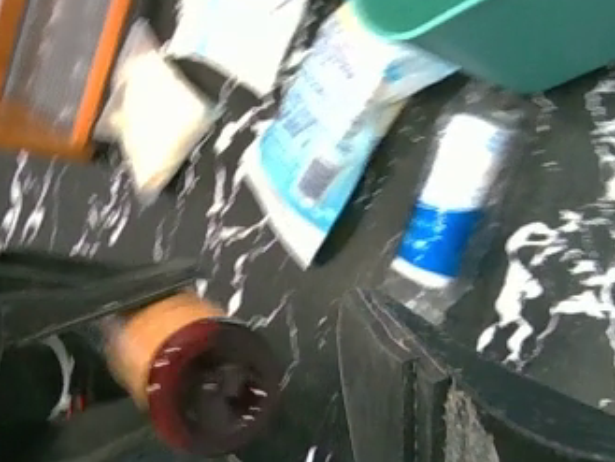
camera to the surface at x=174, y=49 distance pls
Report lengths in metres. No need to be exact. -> I'd estimate 0.52 metres.
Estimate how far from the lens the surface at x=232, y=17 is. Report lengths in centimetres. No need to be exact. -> Around 46 centimetres.
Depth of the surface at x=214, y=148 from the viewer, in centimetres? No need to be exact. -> Depth: 50 centimetres.
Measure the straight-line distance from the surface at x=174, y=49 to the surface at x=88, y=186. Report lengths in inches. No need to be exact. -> Around 6 inches.
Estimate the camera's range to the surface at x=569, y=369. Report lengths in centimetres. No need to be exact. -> About 35 centimetres from the camera.
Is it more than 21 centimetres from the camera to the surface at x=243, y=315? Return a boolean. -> true
